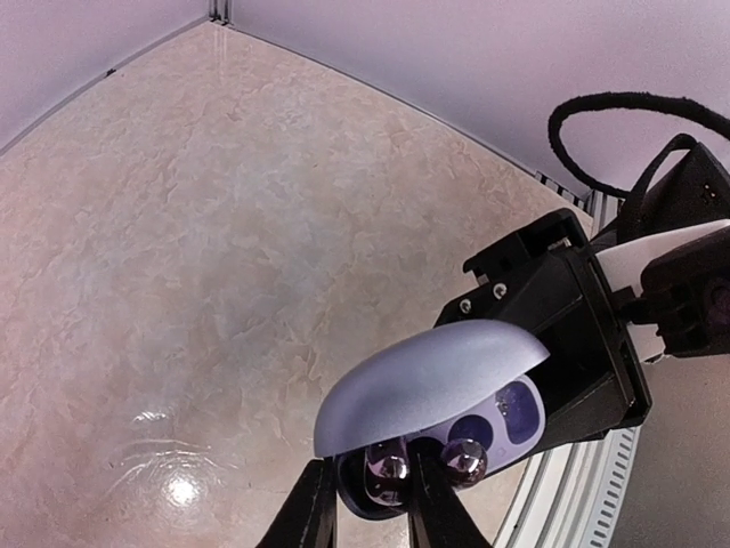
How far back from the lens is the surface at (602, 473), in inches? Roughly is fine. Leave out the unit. 13
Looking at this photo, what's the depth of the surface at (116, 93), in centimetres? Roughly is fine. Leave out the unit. 45
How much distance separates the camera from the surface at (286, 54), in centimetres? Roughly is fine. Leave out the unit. 55
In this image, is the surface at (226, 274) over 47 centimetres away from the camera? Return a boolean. false
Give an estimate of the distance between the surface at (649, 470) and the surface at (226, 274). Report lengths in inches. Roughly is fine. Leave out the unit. 19
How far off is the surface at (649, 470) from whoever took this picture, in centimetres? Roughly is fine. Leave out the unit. 33
